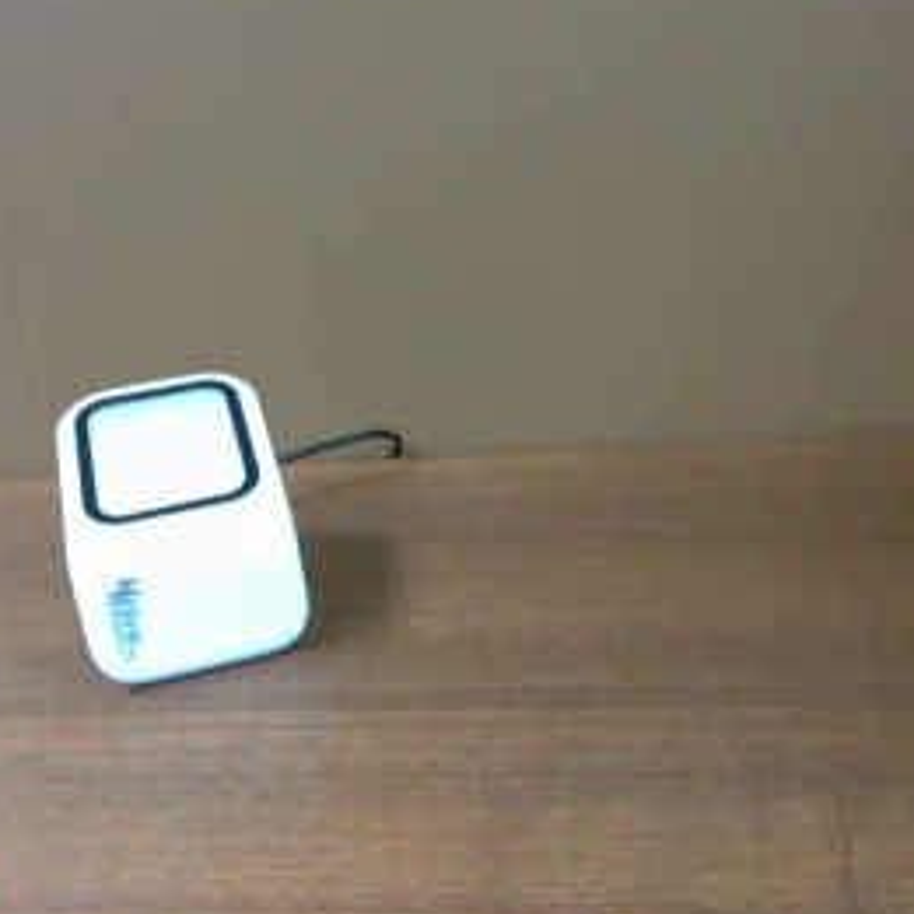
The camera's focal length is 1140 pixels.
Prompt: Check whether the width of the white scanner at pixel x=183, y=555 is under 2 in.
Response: no

